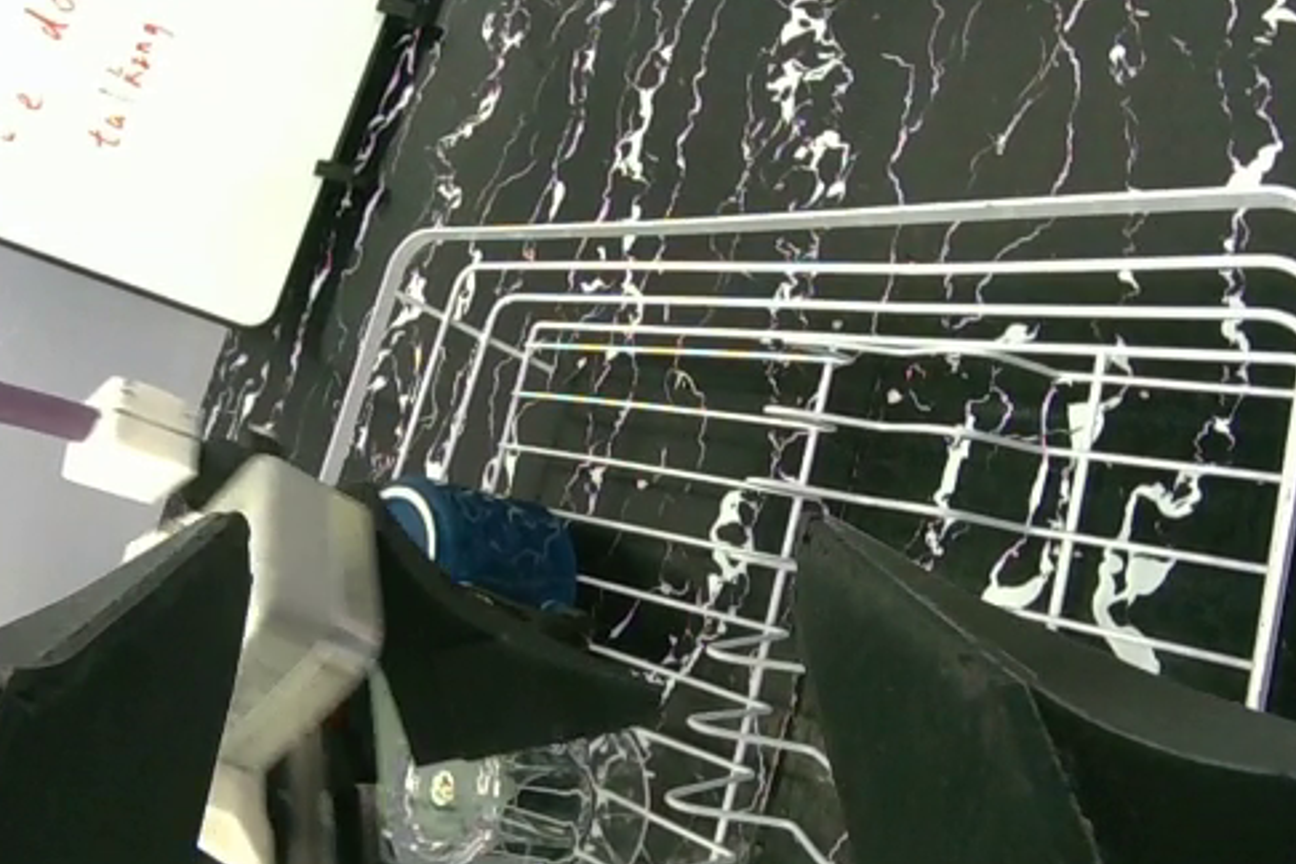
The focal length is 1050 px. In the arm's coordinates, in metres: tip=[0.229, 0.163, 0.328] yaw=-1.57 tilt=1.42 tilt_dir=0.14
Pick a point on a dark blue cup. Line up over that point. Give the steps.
Dark blue cup: at (484, 540)
Spot straight below the gripper: (1124, 781)
Error right in the picture ~ -0.220 m
Error up in the picture ~ 0.120 m
Picture right, in the arm's axes = (cos(yaw), sin(yaw)) = (cos(-1.57), sin(-1.57)) = (0.001, -1.000)
Picture up, in the arm's axes = (-sin(yaw), cos(yaw)) = (1.000, 0.001)
Move = error right * picture right + error up * picture up = -0.220 * (0.001, -1.000) + 0.120 * (1.000, 0.001) = (0.120, 0.220) m
Target = tip + move = (0.229, 0.163) + (0.120, 0.220) = (0.349, 0.383) m
Distance to move = sqrt(0.120**2 + 0.220**2) = 0.251 m
Lined up before the move (within 0.02 m)? 0.251 >= 0.02, so no
